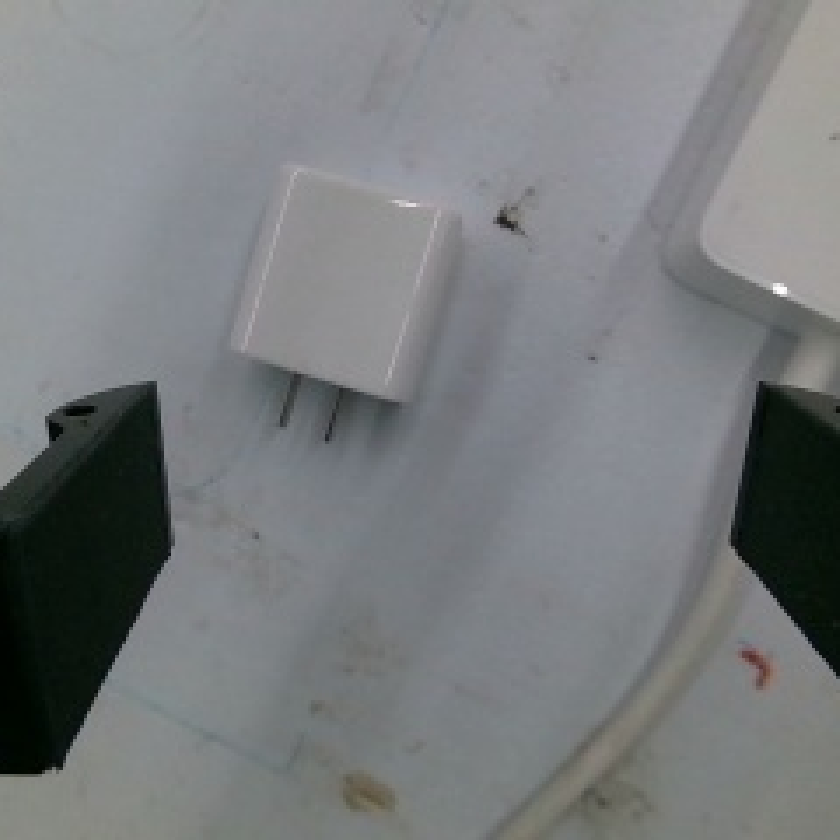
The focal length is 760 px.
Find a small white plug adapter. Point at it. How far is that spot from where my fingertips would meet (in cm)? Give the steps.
Where the fingertips would meet: pixel (454, 463), depth ≈ 11.2 cm
Small white plug adapter: pixel (348, 281), depth ≈ 19.7 cm
Forward = object depth - fingertip depth = 19.7 - 11.2 = 8.5 cm
Right of the fingertips ≈ -1.9 cm
Down from the fingertips ≈ -4.2 cm
Distance = √(forward² + right² + down²) = √(8.5² + (-1.9)² + (-4.2)²) = 9.7 cm
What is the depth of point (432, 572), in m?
0.209
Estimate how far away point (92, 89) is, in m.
0.215
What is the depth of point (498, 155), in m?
0.203
